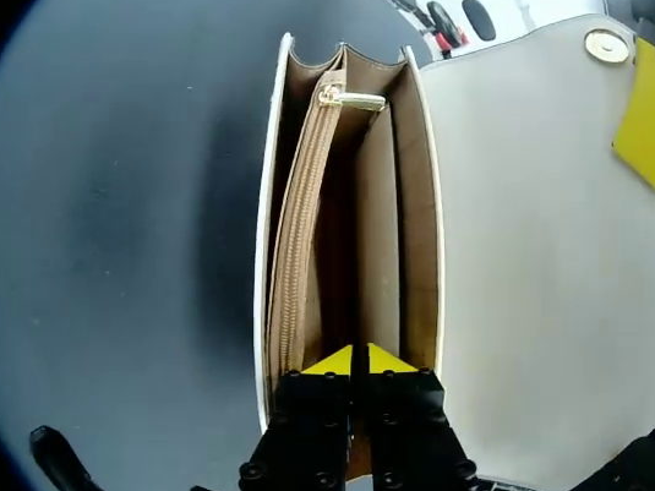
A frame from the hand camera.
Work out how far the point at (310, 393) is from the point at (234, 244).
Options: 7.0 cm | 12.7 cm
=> 12.7 cm
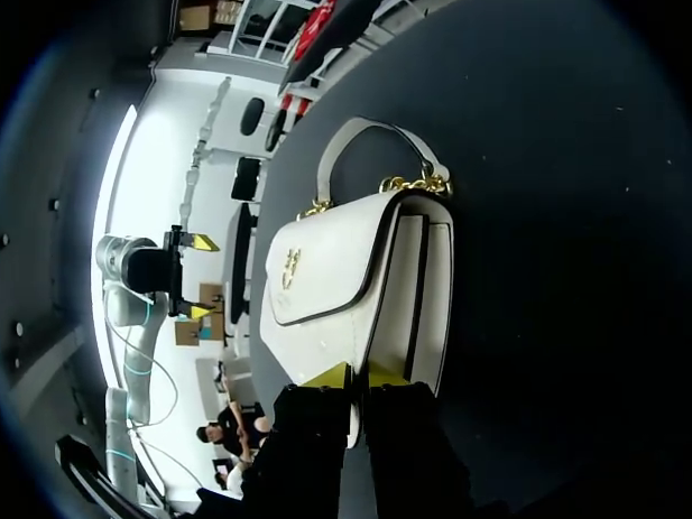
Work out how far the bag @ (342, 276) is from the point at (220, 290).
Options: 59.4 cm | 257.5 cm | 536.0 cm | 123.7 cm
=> 257.5 cm
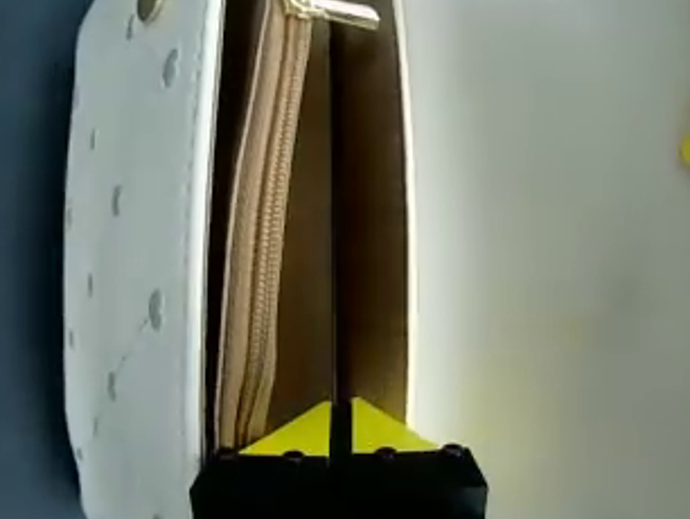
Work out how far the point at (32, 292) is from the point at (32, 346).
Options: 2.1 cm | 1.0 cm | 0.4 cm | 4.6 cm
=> 2.1 cm
